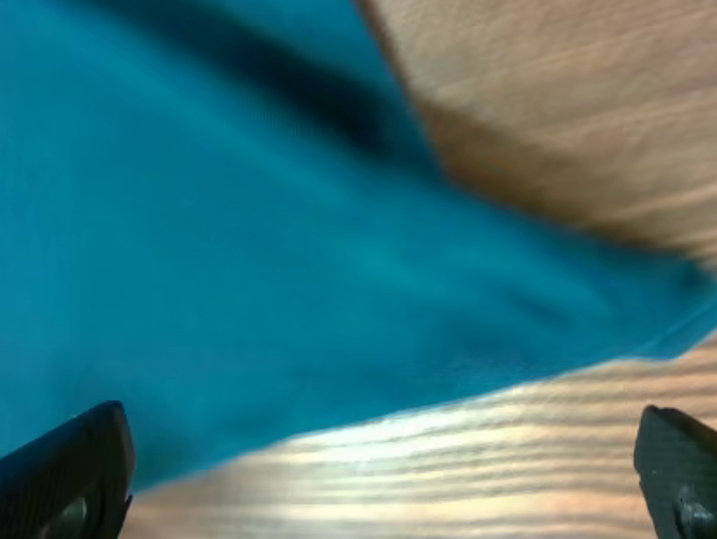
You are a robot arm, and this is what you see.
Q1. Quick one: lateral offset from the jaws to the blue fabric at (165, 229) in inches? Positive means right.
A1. -3.7

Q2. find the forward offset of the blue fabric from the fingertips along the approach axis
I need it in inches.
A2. 5.2

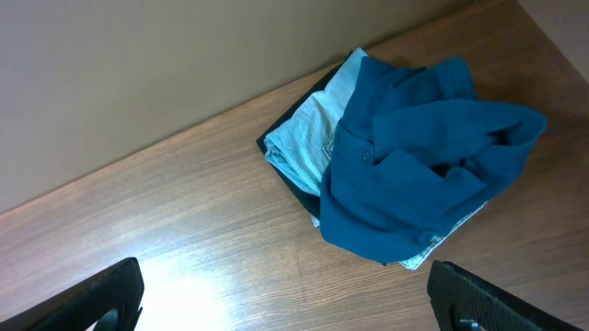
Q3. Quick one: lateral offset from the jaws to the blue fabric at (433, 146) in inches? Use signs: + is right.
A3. +6.0

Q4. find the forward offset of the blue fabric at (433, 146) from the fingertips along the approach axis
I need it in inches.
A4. 9.1

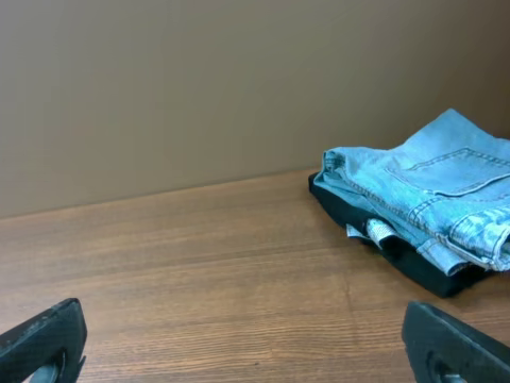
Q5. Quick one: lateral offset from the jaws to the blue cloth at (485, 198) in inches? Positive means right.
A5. +8.6

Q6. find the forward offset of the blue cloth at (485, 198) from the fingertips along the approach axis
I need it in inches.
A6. 8.6

